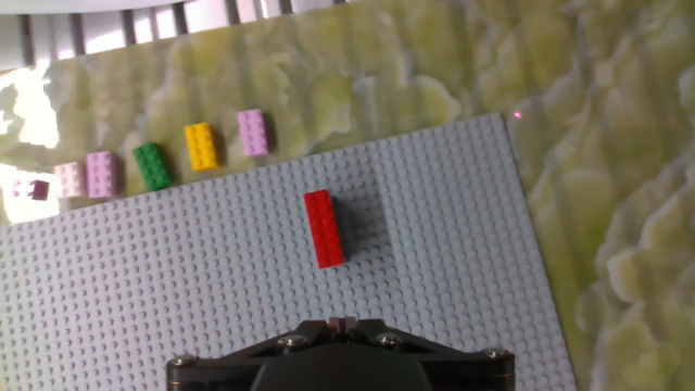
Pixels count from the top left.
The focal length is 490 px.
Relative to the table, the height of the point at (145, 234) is 0.0 inches.
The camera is 13.3 inches above the table.
